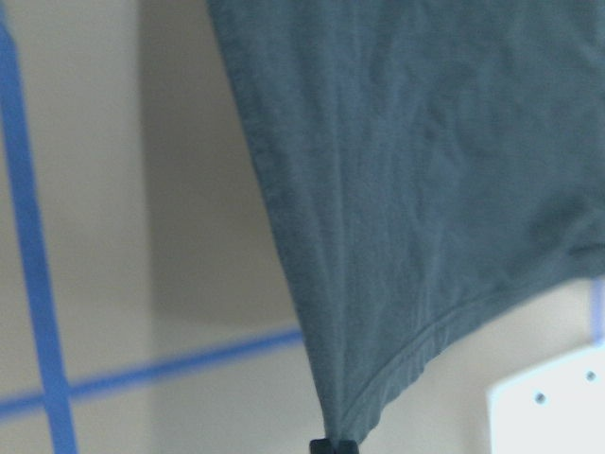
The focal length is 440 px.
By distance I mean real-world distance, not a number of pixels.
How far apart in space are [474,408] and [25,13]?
34.5cm

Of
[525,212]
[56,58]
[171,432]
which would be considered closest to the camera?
[56,58]

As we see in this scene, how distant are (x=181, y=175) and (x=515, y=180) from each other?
8.67 inches

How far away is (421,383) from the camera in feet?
0.939

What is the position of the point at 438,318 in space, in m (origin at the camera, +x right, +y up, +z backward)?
(0.083, -0.054, -0.270)

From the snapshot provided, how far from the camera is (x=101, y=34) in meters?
0.196

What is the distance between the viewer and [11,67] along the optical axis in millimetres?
183

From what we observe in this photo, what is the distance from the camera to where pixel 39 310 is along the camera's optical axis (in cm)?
19.5

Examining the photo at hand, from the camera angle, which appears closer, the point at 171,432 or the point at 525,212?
the point at 171,432

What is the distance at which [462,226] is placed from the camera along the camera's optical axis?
0.926 ft

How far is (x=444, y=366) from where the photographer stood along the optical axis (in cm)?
29.4

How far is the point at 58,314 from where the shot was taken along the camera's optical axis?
19.8 cm

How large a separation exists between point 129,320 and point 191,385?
0.047 metres

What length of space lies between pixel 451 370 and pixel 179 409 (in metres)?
0.179

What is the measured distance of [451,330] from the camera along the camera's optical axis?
0.922 ft

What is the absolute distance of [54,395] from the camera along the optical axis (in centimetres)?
20.0

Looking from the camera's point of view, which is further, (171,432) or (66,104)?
(171,432)

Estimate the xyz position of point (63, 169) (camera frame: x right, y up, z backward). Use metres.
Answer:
(-0.106, 0.026, -0.194)

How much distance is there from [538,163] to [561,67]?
7.0 centimetres

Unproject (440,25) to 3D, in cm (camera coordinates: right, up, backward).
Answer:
(8.1, 12.1, -26.0)

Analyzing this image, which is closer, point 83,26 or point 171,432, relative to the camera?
point 83,26

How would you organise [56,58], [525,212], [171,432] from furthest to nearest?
[525,212] → [171,432] → [56,58]

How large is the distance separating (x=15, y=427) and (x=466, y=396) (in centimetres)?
26.7
